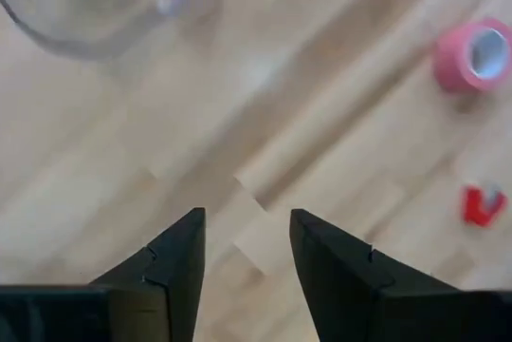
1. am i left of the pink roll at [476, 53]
yes
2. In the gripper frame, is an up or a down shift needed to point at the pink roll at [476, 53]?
Go up.
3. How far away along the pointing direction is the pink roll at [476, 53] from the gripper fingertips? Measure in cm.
The pink roll at [476, 53]: 21.9 centimeters.
